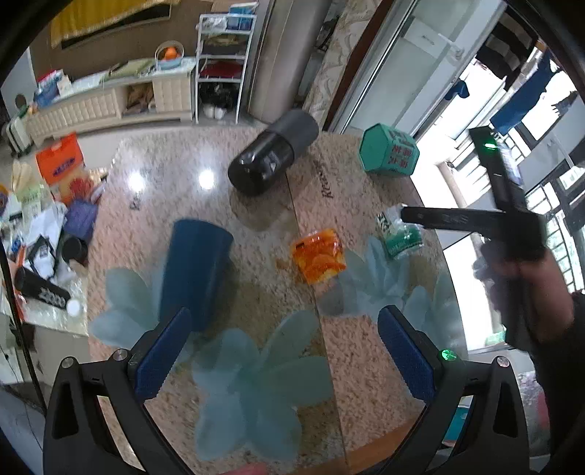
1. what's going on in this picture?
a gripper camera looks down at a speckled table with a few items on it, including a dark blue cup and some small packets, in a cluttered room with laundry hanging on the right.
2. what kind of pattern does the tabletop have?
it's speckled brown and beige with big pale blue-green flower shapes.
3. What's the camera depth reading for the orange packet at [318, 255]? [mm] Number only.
266
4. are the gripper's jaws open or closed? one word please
open
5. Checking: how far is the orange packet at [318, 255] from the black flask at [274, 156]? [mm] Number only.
155
